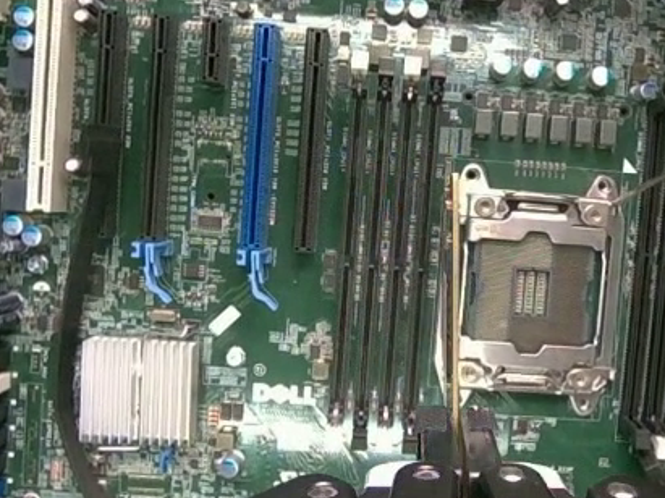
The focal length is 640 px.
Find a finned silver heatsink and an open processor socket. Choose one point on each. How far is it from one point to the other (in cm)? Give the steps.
Finned silver heatsink: at (139, 388), depth ≈ 25.7 cm
Open processor socket: at (539, 282), depth ≈ 26.8 cm
Difference in the image plane ≈ 16.9 cm
Depth difference = 26.8 − 25.7 = 1.1 cm
Distance = √(difference in the image plane² + depth difference²) = √(16.9² + 1.1²) = 16.9 cm
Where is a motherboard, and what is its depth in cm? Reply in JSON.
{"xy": [209, 306], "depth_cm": 26.4}
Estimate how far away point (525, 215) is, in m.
0.265
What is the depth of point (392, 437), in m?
0.268
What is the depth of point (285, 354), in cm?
26.6
